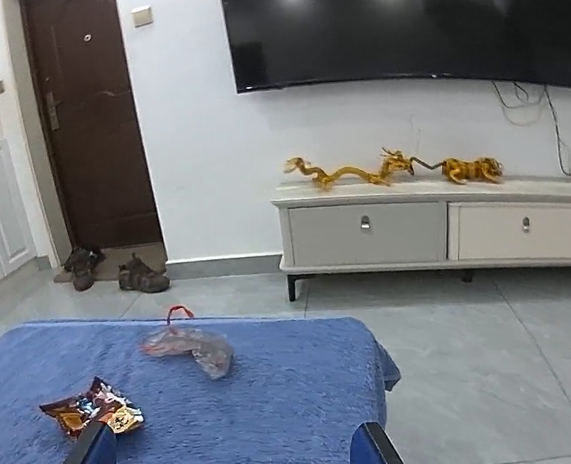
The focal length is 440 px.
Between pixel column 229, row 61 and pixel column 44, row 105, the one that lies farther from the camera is pixel column 44, row 105.
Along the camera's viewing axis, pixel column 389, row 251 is 1.63m out.
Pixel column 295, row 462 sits 0.35m from the camera.
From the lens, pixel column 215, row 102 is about 1.84m away.
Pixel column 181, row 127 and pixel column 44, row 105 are 1.41m apart.
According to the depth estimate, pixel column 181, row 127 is 1.89m from the camera.
